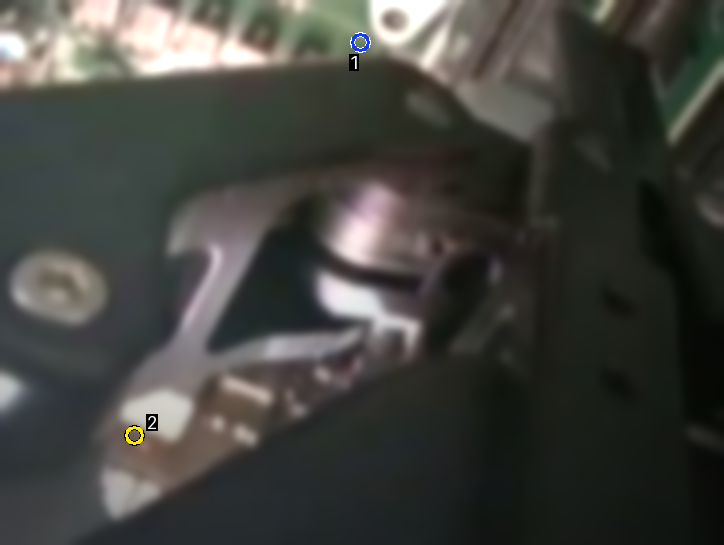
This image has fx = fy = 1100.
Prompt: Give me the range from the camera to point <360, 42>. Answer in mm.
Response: 221 millimeters.

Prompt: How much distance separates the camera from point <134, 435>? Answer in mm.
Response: 267 millimeters.

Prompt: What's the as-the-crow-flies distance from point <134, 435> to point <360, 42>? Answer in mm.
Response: 108 millimeters.

